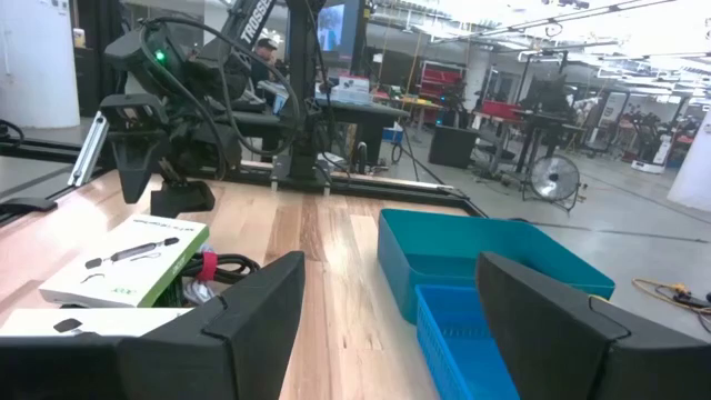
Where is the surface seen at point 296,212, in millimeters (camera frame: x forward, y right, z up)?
(638, -106, -18)

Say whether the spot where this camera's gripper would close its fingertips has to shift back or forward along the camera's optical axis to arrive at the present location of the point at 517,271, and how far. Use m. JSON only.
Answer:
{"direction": "back", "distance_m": 0.021}

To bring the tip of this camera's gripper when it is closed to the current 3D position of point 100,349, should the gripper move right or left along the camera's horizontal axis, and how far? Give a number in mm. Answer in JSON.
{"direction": "left", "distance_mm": 36}

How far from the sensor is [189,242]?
347 millimetres

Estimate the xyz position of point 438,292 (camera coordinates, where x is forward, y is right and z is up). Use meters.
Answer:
(0.380, 0.087, -0.095)

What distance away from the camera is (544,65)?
3767 millimetres

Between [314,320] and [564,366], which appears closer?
[564,366]

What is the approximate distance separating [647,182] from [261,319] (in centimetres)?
500.7

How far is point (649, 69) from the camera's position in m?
3.703

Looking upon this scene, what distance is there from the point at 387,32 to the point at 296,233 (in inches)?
139.87

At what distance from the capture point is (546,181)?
3.860m

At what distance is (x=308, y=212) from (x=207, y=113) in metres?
0.270

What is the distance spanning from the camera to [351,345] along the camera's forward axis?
352 millimetres

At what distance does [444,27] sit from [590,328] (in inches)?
162.18

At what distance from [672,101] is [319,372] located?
4.949 meters

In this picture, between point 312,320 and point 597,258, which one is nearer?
point 312,320

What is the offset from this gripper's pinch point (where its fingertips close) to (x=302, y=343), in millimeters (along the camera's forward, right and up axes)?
(234, -61, -116)

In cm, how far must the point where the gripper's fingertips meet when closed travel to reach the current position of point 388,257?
36.1

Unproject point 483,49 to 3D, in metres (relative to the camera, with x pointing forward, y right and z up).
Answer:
(3.763, 1.341, 1.605)

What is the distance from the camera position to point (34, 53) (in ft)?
10.514

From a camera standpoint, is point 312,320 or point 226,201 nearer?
point 312,320

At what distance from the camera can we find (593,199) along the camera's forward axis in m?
3.927

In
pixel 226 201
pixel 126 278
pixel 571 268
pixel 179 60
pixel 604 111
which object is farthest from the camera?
pixel 604 111

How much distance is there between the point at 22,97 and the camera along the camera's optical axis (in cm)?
321.3

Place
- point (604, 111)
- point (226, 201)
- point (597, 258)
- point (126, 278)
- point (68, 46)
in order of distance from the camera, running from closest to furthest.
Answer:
point (126, 278)
point (226, 201)
point (597, 258)
point (68, 46)
point (604, 111)

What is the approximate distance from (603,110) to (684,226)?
1.478 m

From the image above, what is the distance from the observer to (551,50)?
12.274ft
